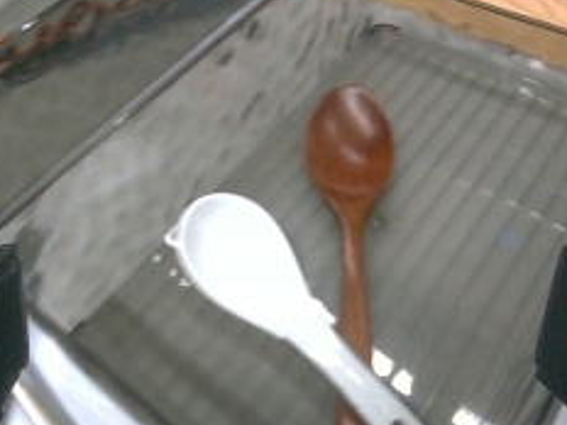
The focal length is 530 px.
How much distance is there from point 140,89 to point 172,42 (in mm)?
32

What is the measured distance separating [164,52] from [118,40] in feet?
0.13

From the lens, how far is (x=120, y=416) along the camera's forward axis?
0.20 m

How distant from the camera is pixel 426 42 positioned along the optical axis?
316 mm

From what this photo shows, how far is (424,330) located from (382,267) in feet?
0.10

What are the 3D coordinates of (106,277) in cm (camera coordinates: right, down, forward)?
(-7.5, 2.7, 21.8)

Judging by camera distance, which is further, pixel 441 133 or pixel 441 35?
pixel 441 35

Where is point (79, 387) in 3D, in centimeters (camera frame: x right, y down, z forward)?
(-8.2, 7.0, 20.2)

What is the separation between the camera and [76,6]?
0.23 metres

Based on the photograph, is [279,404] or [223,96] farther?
[223,96]

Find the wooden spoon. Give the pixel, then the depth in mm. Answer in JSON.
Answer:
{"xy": [350, 238], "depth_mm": 226}

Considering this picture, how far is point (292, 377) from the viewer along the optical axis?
0.20 metres

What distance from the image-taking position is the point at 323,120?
9.94 inches

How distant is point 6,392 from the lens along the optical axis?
0.07m

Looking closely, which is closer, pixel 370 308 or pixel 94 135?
pixel 370 308

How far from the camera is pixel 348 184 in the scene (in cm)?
23.8

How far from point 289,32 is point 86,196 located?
4.93 inches

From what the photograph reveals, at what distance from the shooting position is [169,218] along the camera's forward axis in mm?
238
